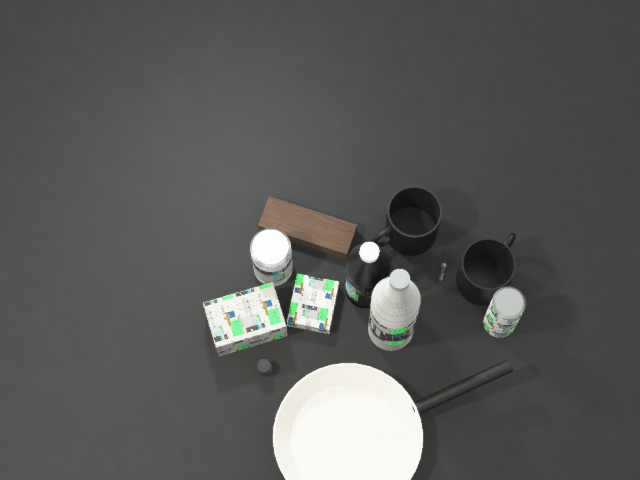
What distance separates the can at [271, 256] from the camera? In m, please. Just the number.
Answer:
2.2
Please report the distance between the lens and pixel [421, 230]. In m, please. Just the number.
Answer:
2.3
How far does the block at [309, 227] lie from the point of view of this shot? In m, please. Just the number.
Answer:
2.3
